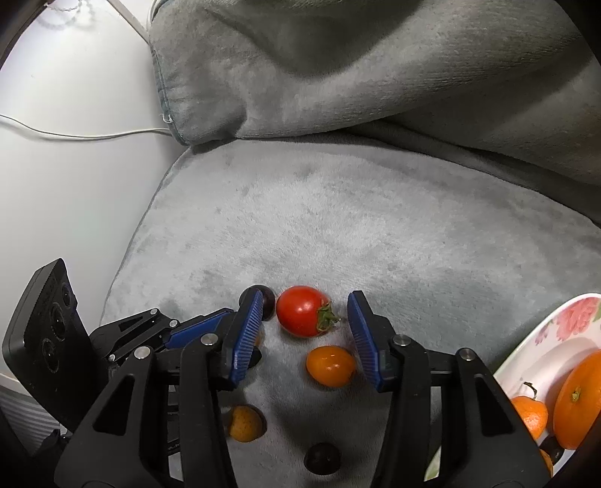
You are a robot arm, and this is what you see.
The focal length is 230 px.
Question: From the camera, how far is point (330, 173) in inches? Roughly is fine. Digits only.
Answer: 7

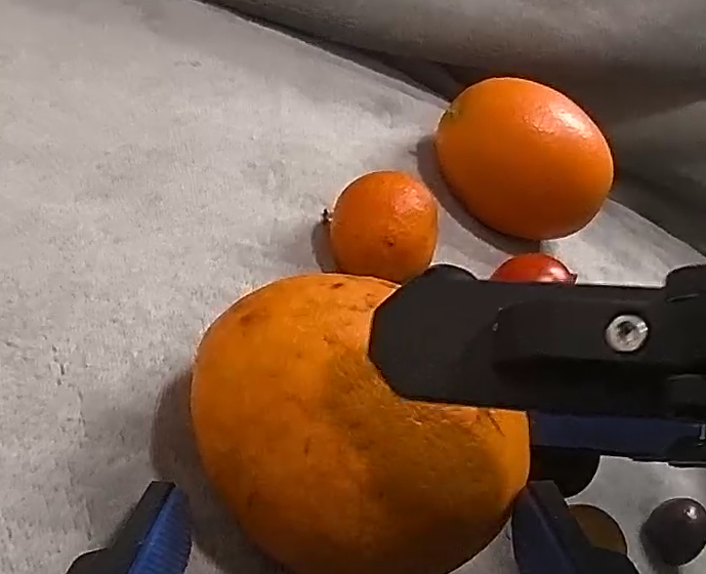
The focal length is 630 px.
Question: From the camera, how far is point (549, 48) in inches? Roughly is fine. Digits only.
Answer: 11

